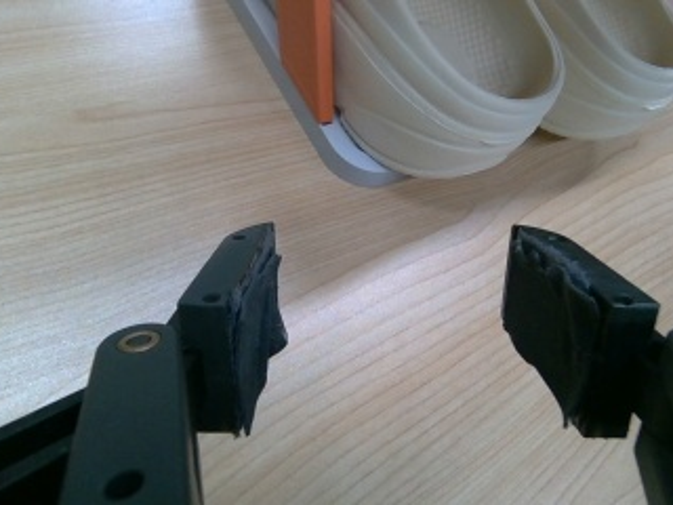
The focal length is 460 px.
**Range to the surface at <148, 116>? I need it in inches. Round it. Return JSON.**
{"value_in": 7}

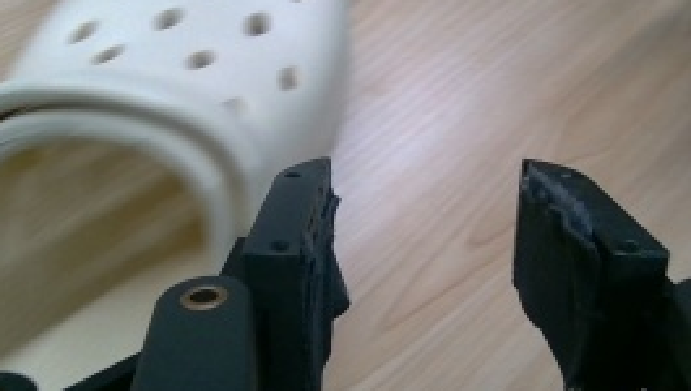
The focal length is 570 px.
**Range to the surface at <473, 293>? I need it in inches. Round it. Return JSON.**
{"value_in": 9}

